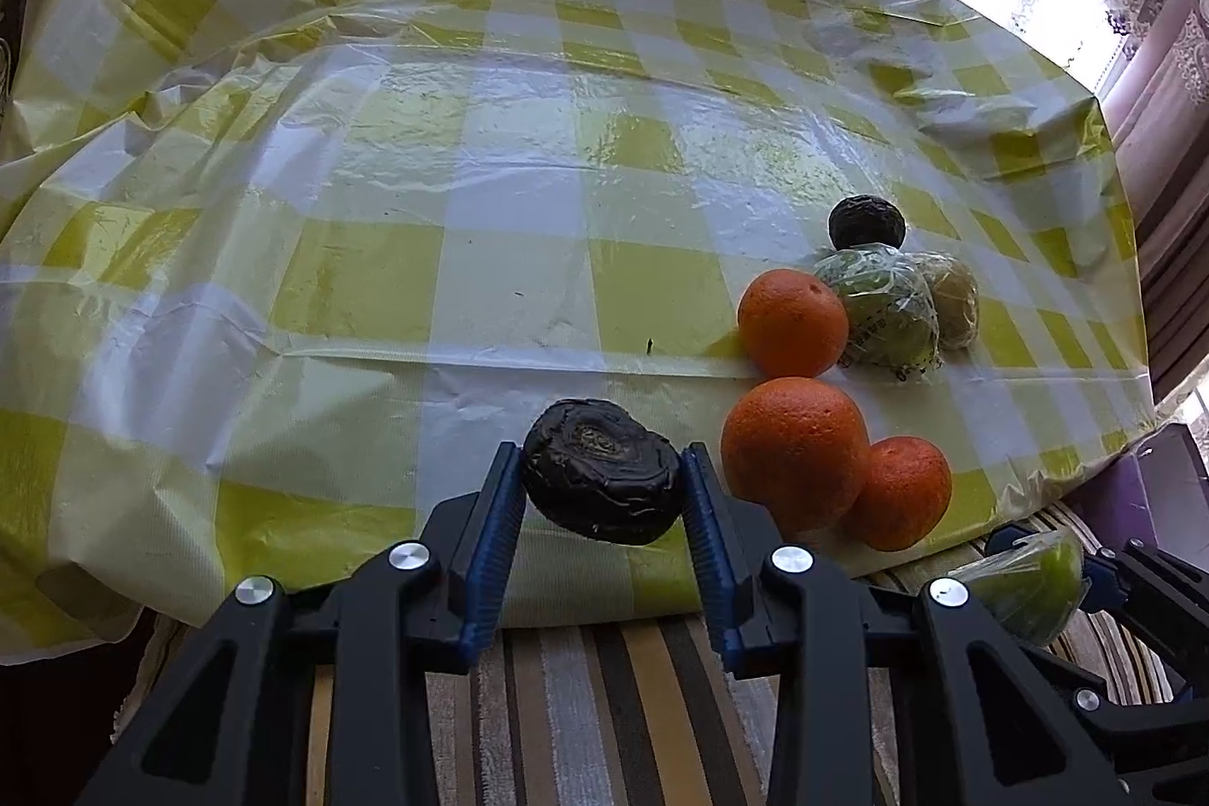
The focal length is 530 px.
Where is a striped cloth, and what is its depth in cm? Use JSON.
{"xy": [609, 748], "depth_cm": 9.2}
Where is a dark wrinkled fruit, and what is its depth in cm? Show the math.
Pixel: (599, 474)
Opposite edges: (532, 426), (671, 524)
Apparent span = √((671 − 532)² + (524 − 426)²) = 170 px
True span ≈ 3.7 cm
Distance from the camera = focal length × true span / apparent span = 530 × 3.7 / 170 = 11.5 cm
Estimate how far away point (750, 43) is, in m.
0.444
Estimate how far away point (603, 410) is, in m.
0.124
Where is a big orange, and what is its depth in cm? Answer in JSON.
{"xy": [794, 440], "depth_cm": 12.7}
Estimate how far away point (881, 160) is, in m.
0.354
